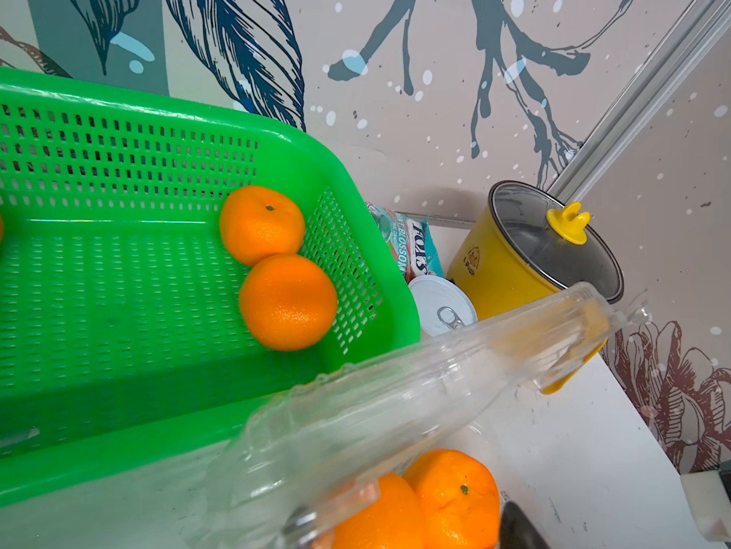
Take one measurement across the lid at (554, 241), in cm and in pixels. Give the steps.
Real span ≈ 16.9 cm
Opposite edges: (491, 188), (621, 297)
Apparent span = √((621 - 491)² + (297 - 188)²) = 170 px
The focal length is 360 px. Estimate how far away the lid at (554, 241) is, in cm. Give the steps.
Depth = focal length × real span / apparent span = 360 × 16.9 / 170 = 35.8 cm
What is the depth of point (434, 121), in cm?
46.3
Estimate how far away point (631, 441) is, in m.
0.438
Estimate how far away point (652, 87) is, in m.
0.499
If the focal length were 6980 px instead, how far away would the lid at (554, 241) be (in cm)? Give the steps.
Depth = focal length × real span / apparent span = 6980 × 16.9 / 170 = 693.9 cm
